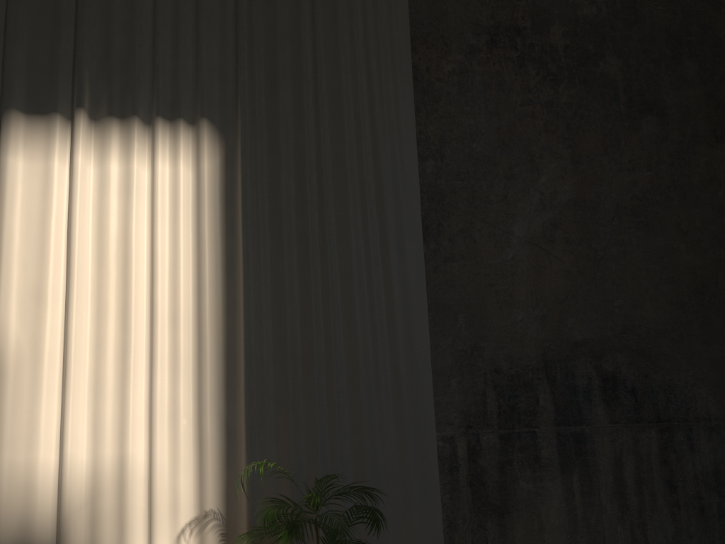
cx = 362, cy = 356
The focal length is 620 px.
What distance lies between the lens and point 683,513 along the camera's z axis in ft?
18.7

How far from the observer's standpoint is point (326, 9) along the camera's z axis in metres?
5.89

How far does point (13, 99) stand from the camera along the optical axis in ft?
17.2

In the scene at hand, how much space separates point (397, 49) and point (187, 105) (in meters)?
2.05

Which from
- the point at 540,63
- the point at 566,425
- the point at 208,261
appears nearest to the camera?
the point at 208,261

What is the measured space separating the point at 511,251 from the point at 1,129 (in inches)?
180

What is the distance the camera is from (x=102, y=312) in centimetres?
510

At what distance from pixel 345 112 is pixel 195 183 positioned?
152cm

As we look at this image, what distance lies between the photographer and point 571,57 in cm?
639

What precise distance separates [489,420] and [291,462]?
5.97 feet

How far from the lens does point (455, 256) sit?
5814 millimetres

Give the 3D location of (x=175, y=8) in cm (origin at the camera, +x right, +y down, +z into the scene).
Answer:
(-169, -315, 565)

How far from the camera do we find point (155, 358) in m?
5.06

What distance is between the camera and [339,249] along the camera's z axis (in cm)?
551

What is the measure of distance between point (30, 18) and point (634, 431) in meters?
6.55

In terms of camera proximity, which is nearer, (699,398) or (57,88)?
(57,88)

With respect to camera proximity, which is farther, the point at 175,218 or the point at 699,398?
the point at 699,398

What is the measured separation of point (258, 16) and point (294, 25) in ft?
1.10

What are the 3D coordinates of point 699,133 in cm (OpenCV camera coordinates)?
(349, -231, 646)

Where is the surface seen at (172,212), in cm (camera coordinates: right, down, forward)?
(-163, -123, 533)

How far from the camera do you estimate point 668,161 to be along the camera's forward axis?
20.8 ft

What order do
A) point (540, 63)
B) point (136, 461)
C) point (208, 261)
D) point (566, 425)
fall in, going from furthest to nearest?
point (540, 63) > point (566, 425) > point (208, 261) > point (136, 461)

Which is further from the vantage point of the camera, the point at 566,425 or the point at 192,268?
the point at 566,425
